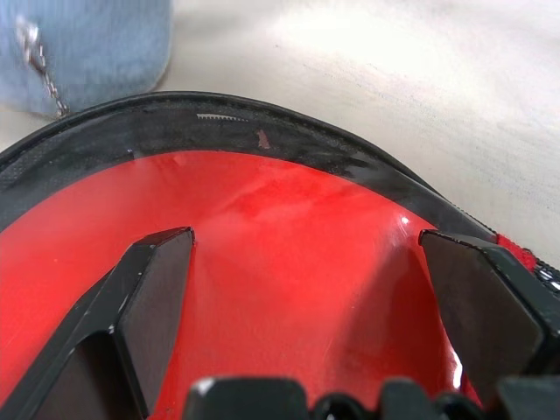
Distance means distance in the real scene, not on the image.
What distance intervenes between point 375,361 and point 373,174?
2.37 inches

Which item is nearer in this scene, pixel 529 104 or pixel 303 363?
pixel 303 363

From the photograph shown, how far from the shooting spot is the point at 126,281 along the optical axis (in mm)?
66

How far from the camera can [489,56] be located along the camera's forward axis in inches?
6.97

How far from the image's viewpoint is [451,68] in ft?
0.56

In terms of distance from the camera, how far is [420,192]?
0.12m

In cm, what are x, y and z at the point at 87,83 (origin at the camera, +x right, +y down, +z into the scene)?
(-7.2, -4.8, 12.7)

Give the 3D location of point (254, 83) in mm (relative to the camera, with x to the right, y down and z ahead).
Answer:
(-12, -58, 156)

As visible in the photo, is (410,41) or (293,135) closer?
(293,135)

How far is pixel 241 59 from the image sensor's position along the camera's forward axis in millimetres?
161

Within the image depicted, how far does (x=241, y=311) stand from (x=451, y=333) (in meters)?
0.05

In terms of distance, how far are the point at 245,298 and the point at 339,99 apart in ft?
0.34

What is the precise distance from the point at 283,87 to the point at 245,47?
3.0cm

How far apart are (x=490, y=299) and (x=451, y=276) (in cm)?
1.5

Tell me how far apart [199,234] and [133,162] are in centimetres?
3.6

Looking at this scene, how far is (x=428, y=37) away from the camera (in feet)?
0.59

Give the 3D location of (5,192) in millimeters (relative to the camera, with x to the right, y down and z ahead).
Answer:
(-84, -6, 104)

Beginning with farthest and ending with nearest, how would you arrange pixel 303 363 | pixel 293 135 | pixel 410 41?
pixel 410 41 → pixel 293 135 → pixel 303 363

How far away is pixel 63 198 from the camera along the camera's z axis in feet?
0.35

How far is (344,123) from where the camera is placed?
15.2 centimetres

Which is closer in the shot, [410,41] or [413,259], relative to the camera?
[413,259]

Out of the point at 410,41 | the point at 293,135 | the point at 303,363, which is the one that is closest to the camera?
the point at 303,363

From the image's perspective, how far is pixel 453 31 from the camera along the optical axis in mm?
185
